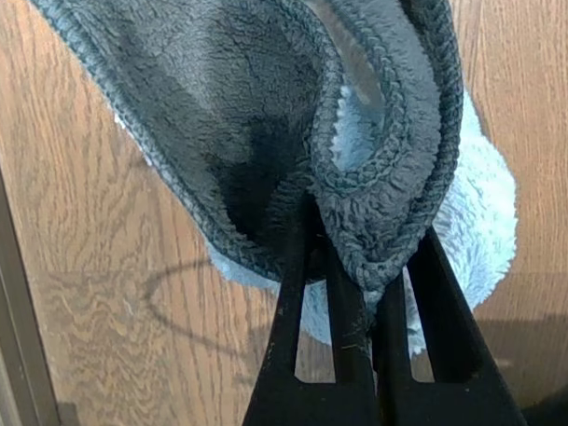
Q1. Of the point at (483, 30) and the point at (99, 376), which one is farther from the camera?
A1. the point at (99, 376)

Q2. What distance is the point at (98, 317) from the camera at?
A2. 0.544 m

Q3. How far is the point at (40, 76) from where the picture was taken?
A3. 0.461 m

